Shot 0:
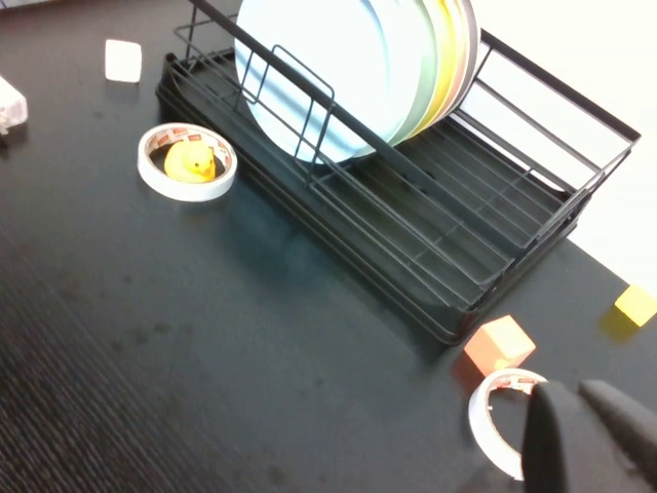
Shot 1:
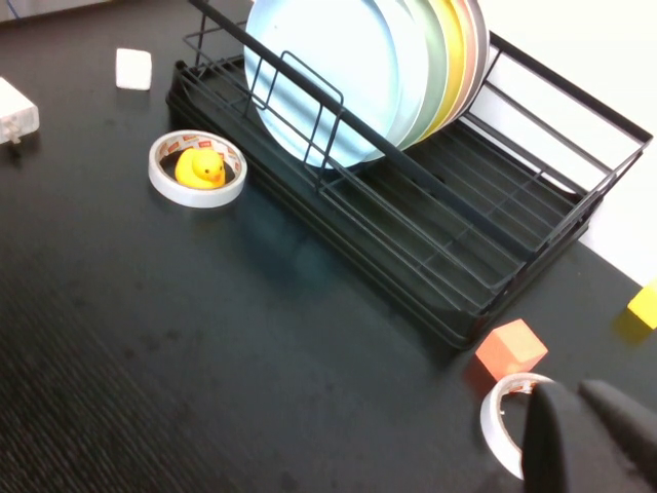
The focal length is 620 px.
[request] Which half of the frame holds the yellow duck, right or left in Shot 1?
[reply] left
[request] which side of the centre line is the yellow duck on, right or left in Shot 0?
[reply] left
